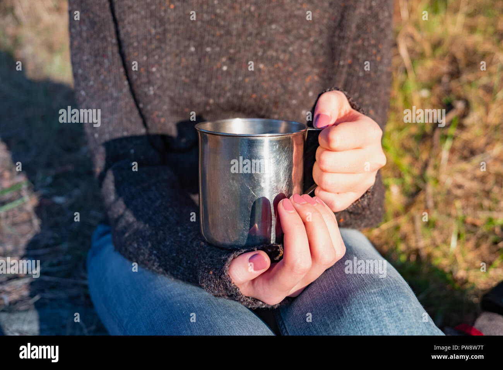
the stainless steel mug width (real) (millimeters)	82
the stainless steel mug camera depth (millimeters)	390
